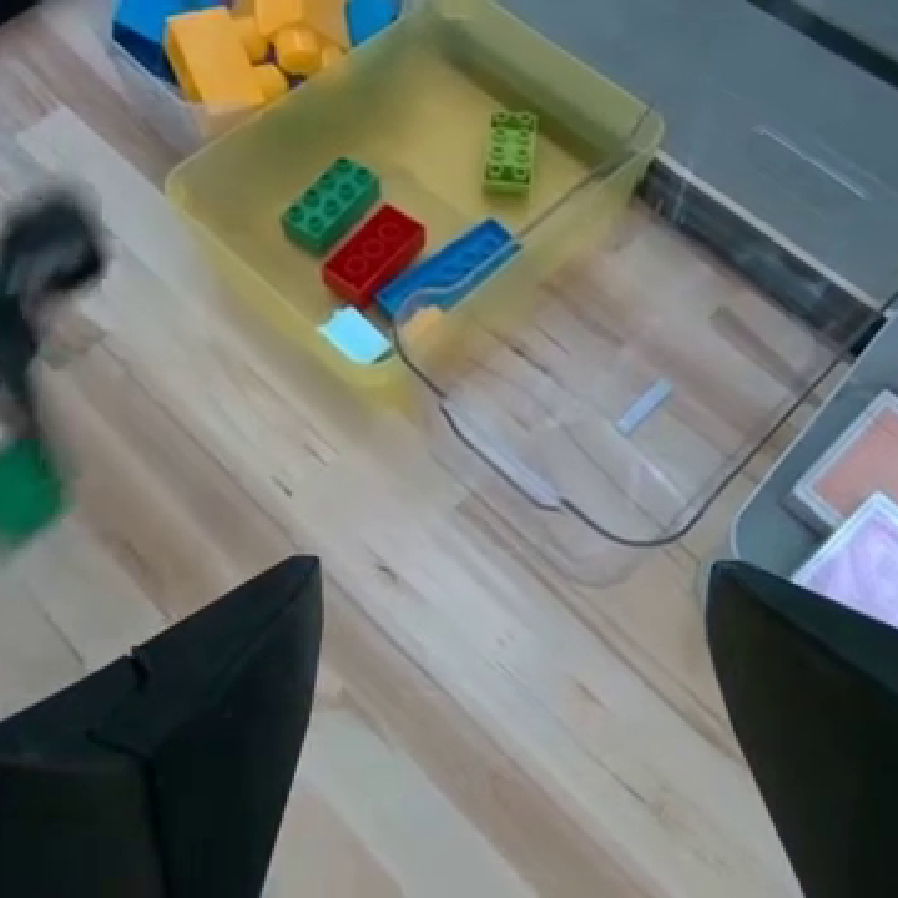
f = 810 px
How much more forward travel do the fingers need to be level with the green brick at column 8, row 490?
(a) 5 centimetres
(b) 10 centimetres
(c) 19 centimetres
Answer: c
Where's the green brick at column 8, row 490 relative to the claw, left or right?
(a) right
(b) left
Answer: b
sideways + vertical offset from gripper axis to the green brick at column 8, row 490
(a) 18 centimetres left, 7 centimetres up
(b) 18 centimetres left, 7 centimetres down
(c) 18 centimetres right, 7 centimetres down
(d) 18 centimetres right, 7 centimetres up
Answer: b
